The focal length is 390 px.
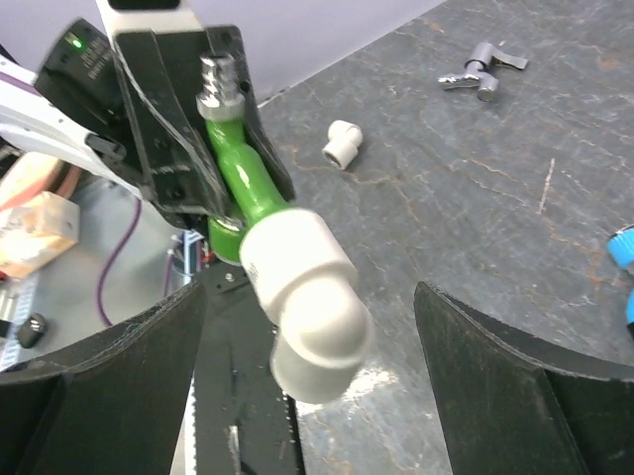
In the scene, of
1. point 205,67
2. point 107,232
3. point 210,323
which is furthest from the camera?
point 107,232

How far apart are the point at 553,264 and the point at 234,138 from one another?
1.005 ft

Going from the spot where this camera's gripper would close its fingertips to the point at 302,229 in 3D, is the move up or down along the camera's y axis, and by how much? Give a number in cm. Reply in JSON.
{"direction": "up", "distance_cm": 2.4}

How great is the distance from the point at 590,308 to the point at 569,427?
31.9 cm

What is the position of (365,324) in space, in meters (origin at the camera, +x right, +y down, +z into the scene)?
(0.016, 0.028, 0.128)

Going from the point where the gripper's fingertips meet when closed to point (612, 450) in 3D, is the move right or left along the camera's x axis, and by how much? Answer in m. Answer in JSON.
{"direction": "right", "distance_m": 0.045}

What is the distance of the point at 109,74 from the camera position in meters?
0.27

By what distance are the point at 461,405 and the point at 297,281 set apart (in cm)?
6.0

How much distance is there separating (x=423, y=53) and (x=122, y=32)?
461mm

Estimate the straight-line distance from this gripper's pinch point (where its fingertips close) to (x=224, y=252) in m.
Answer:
0.08

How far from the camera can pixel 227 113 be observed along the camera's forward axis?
0.19 meters

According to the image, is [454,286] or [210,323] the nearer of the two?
[454,286]

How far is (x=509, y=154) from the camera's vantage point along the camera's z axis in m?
0.42

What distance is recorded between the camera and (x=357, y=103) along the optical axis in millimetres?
564

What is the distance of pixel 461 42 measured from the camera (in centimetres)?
53.4

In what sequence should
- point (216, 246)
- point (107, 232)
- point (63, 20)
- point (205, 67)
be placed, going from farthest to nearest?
point (107, 232)
point (63, 20)
point (216, 246)
point (205, 67)

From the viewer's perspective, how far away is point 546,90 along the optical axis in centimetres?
43.7

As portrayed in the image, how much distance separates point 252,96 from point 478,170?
0.970 feet

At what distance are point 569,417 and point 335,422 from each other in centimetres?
33.5

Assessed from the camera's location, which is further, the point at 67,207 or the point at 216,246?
the point at 67,207

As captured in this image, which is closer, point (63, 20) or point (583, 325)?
point (583, 325)

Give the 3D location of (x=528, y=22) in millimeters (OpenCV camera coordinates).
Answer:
(277, -281, 498)

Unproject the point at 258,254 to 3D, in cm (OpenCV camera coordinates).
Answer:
(-2.1, 0.6, 14.0)

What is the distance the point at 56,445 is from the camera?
0.07 m

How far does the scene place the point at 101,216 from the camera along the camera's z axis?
0.71m

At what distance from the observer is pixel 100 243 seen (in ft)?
2.20

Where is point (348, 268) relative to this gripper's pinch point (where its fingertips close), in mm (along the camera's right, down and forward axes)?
(13, -10, -12)
